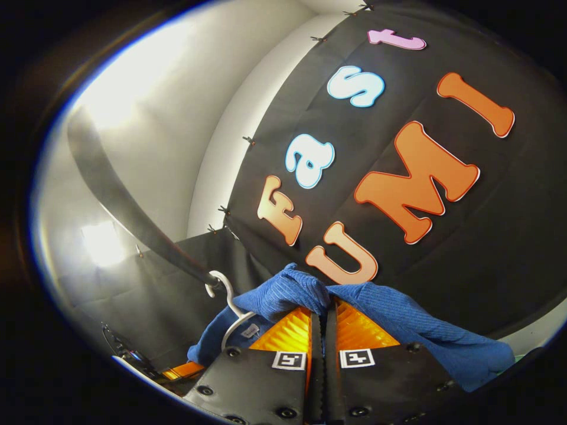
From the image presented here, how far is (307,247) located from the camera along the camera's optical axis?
84.2 centimetres

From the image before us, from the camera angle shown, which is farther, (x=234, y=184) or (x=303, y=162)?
(x=234, y=184)

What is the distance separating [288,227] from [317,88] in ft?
2.589

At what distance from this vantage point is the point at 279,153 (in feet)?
3.018

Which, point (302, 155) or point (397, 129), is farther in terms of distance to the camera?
point (302, 155)

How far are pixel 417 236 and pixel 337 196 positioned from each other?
35.4 centimetres

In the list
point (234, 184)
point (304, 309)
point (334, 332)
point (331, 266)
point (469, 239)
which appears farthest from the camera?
point (234, 184)

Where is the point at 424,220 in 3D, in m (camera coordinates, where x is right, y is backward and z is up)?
(0.470, -0.511, -0.029)

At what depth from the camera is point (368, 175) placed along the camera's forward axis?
62.8 cm

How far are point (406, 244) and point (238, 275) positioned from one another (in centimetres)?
95.9

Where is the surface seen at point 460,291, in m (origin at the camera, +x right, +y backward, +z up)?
(0.673, -0.430, -0.361)

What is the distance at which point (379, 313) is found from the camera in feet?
0.384

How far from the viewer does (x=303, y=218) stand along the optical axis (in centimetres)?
83.8

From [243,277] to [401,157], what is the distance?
3.543ft

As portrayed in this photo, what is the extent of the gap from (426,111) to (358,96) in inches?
11.22

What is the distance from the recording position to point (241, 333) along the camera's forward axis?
171mm

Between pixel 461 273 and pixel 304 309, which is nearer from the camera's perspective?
pixel 304 309

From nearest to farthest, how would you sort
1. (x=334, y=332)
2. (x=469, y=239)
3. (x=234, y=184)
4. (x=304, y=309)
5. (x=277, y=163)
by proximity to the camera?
(x=334, y=332)
(x=304, y=309)
(x=469, y=239)
(x=277, y=163)
(x=234, y=184)

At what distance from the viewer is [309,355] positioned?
0.065 meters

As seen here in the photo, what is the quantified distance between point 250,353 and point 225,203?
126.6 centimetres

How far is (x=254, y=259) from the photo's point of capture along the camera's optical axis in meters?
1.054

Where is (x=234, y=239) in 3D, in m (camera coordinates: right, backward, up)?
(-0.313, -1.150, -0.190)

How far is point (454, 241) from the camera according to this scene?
44.6cm
